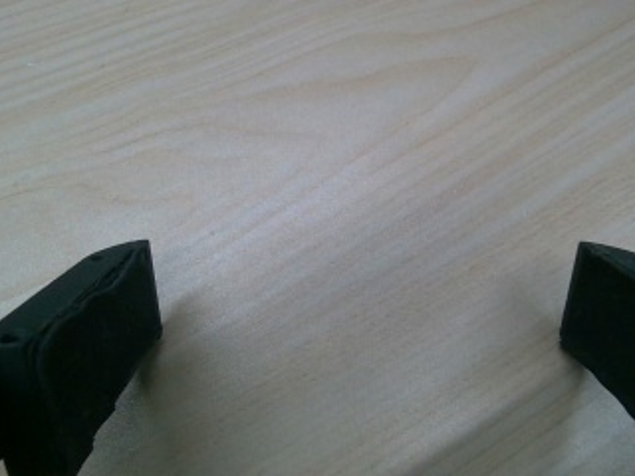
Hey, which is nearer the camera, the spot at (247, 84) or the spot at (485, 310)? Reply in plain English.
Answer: I'd say the spot at (485, 310).
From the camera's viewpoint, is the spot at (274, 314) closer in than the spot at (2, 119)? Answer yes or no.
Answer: Yes.
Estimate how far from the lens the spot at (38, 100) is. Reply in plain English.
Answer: The spot at (38, 100) sits about 13 cm away.
